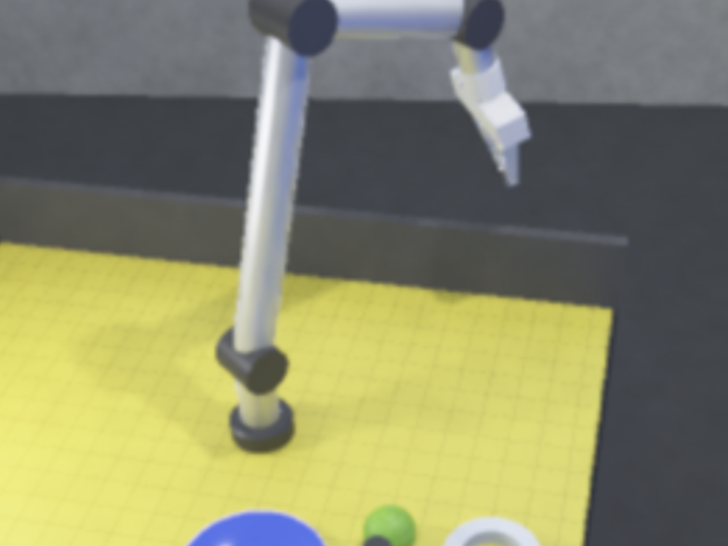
Depth check: is pixel [344, 26] in front of pixel [271, 399] from the camera's point of view? Answer yes or no.
yes

Depth check: is pixel [205, 288] in front of pixel [258, 341] from the camera's point of view? Answer yes or no.
no

Depth check: is pixel [126, 210] in front of pixel [266, 408] from the camera's point of view? Answer yes or no.
no

